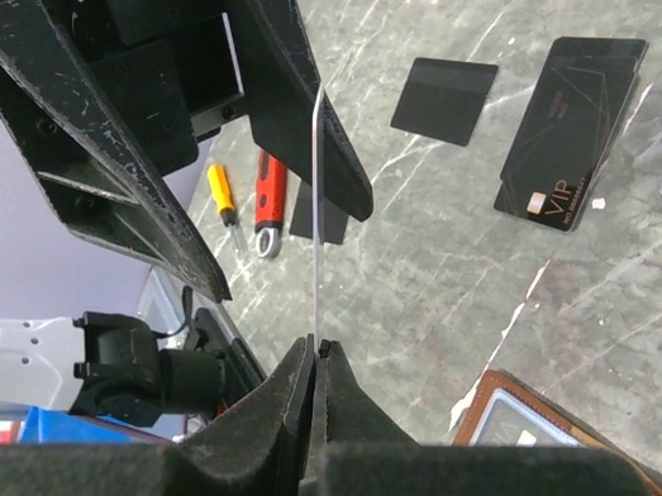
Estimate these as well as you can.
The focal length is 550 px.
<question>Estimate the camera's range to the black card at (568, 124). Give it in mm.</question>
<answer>approximately 295mm</answer>
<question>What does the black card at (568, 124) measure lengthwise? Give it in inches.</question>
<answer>approximately 3.3in</answer>
